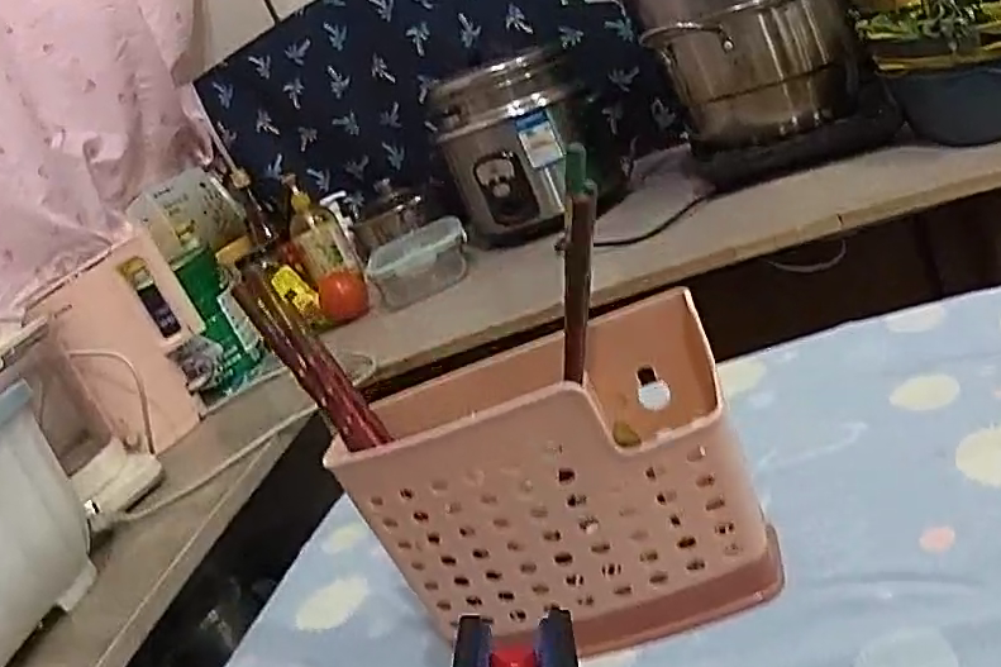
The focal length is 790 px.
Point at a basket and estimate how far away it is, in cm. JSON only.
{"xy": [509, 503], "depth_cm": 36.2}
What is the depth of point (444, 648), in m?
0.455
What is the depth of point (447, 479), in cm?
36.0
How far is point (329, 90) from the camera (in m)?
1.319
